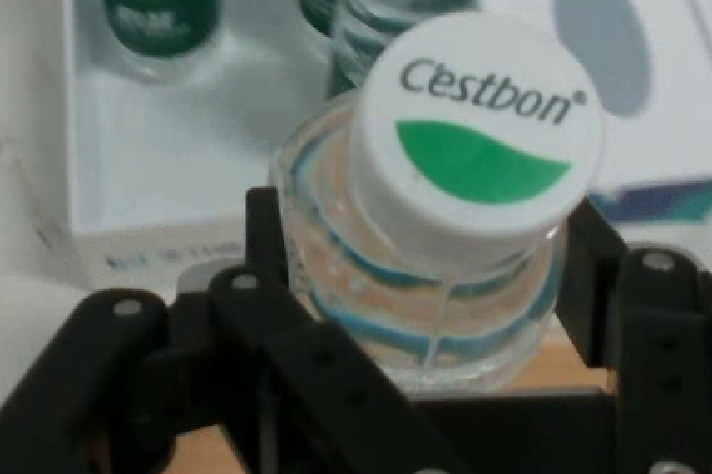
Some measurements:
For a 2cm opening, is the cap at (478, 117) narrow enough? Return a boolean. False
